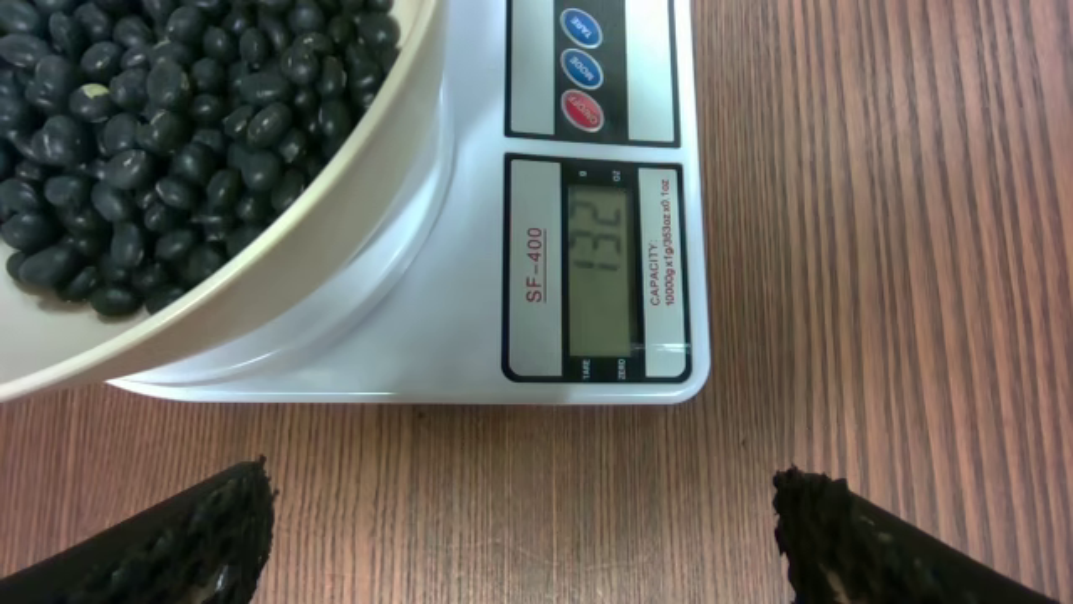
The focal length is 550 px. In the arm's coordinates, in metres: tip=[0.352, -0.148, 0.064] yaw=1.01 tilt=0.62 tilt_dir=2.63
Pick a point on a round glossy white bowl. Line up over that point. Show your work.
Round glossy white bowl: at (54, 333)
Going straight down, the gripper lands at: (541, 450)
Error right in the picture ≈ -0.113 m
Error up in the picture ≈ 0.030 m
Picture right, in the arm's axes = (cos(yaw), sin(yaw)) = (cos(1.01), sin(1.01)) = (0.532, 0.847)
Picture up, in the arm's axes = (-sin(yaw), cos(yaw)) = (-0.847, 0.532)
Move = error right × picture right + error up × picture up = -0.113 × (0.532, 0.847) + 0.030 × (-0.847, 0.532) = (-0.086, -0.080) m
Target = tip + move = (0.352, -0.148) + (-0.086, -0.080) = (0.266, -0.228) m
Length of the move = √((-0.086)² + (-0.080)²) = 0.117 m
Lined up already (within 0.02 m)? 0.117 ≥ 0.02, so no
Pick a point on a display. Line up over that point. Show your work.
Display: at (601, 254)
Going straight down, the gripper lands at: (541, 450)
Error right in the picture ≈ 0.017 m
Error up in the picture ≈ 0.059 m
Picture right, in the arm's axes = (cos(yaw), sin(yaw)) = (cos(1.01), sin(1.01)) = (0.532, 0.847)
Picture up, in the arm's axes = (-sin(yaw), cos(yaw)) = (-0.847, 0.532)
Move = error right × picture right + error up × picture up = 0.017 × (0.532, 0.847) + 0.059 × (-0.847, 0.532) = (-0.041, 0.046) m
Target = tip + move = (0.352, -0.148) + (-0.041, 0.046) = (0.311, -0.102) m
Length of the move = √((-0.041)² + 0.046²) = 0.062 m
Lined up already (within 0.02 m)? 0.062 ≥ 0.02, so no
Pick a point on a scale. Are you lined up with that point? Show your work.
Scale: at (520, 294)
Going straight down, the gripper lands at: (541, 450)
Error right in the picture ≈ -0.006 m
Error up in the picture ≈ 0.046 m
Picture right, in the arm's axes = (cos(yaw), sin(yaw)) = (cos(1.01), sin(1.01)) = (0.532, 0.847)
Picture up, in the arm's axes = (-sin(yaw), cos(yaw)) = (-0.847, 0.532)
Move = error right × picture right + error up × picture up = -0.006 × (0.532, 0.847) + 0.046 × (-0.847, 0.532) = (-0.042, 0.019) m
Target = tip + move = (0.352, -0.148) + (-0.042, 0.019) = (0.310, -0.129) m
Length of the move = √((-0.042)² + 0.019²) = 0.046 m
Lined up (within 0.02 m)? 0.046 ≥ 0.02, so no
